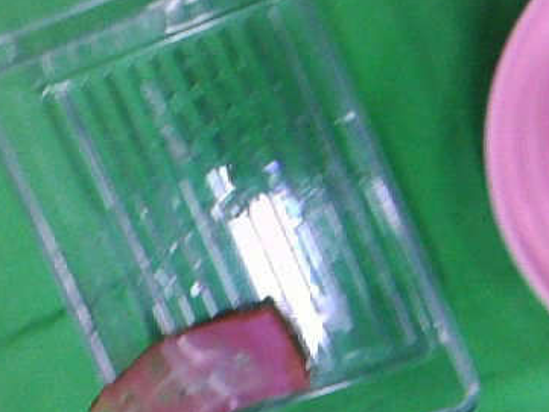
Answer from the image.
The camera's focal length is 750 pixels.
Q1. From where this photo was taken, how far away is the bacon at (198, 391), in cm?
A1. Around 33.4 cm.

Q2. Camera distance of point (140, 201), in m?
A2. Around 0.332 m.

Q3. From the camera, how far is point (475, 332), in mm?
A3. Around 329 mm.

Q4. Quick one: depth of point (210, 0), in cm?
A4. Around 31.6 cm.

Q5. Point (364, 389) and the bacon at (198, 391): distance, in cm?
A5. Around 7.3 cm.

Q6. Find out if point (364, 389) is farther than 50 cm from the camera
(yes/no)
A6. No.

